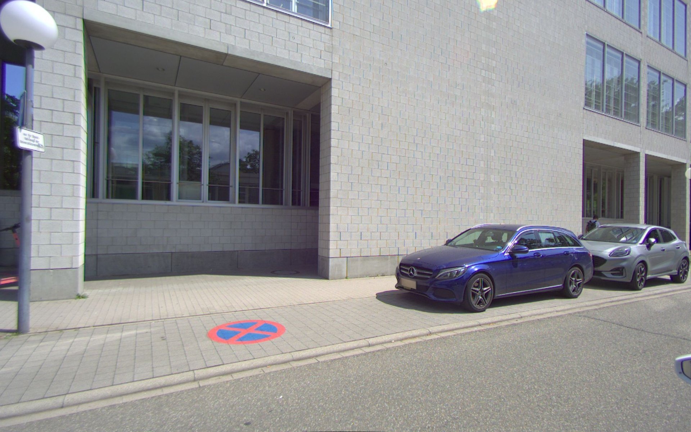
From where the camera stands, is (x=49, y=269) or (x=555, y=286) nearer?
(x=49, y=269)

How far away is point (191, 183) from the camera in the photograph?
32.9ft

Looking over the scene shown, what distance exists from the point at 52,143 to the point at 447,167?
30.2 ft

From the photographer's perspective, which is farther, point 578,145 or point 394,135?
point 578,145

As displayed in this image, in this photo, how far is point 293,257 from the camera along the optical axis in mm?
10997

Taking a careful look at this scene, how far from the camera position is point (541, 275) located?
6882mm

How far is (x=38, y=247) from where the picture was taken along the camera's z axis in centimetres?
593

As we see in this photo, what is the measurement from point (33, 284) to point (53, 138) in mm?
2382

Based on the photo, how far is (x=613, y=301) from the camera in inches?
272

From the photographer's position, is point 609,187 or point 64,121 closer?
point 64,121

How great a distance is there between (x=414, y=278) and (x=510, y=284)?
181cm

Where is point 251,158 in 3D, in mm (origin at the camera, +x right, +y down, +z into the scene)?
(-5053, -3044, 18588)

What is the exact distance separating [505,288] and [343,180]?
173 inches

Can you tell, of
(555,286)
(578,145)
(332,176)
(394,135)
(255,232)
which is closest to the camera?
(555,286)

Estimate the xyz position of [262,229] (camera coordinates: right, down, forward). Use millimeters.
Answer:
(-2541, 324, 10475)

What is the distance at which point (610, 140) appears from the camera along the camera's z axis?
50.8 ft

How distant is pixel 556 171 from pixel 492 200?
12.4 feet

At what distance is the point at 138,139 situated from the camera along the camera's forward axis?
9.28 m

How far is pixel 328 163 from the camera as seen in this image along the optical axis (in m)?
8.63

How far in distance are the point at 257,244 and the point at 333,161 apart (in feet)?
11.7

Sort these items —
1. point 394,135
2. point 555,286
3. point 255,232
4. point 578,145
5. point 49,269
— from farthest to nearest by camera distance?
point 578,145 > point 255,232 > point 394,135 > point 555,286 > point 49,269

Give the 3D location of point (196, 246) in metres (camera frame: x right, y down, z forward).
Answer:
(-4.10, 0.72, 9.59)

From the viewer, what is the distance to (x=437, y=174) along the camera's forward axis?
1040cm
